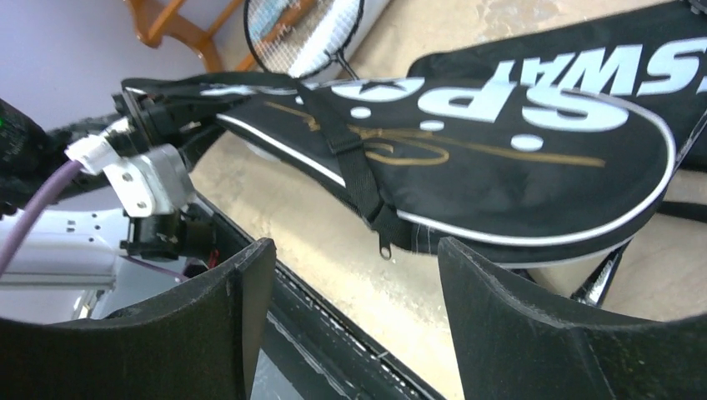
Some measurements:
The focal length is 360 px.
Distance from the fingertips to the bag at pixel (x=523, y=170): 12.6 centimeters.
